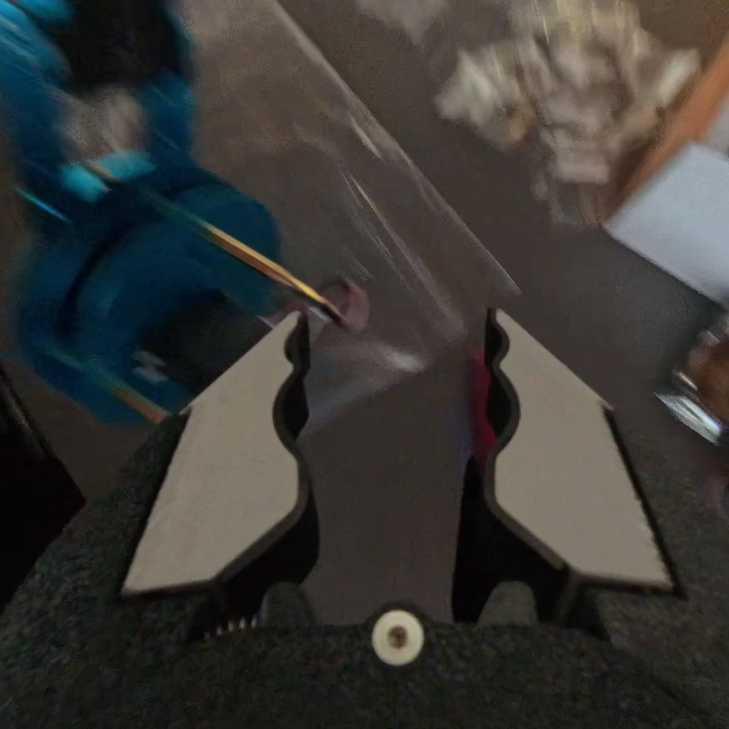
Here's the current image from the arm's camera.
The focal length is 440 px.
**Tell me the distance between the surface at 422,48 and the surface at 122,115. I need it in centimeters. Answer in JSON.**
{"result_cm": 22.0}

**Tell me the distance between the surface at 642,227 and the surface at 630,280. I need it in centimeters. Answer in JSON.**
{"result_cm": 3.3}

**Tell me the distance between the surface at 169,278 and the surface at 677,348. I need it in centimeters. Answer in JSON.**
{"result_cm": 27.7}

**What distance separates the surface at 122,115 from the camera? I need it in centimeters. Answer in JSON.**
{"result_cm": 17.0}

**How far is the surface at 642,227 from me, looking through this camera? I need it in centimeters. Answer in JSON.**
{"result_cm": 24.2}

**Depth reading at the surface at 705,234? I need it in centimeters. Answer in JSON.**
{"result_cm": 21.6}

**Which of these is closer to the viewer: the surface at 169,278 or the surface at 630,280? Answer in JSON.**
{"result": "surface at 169,278"}

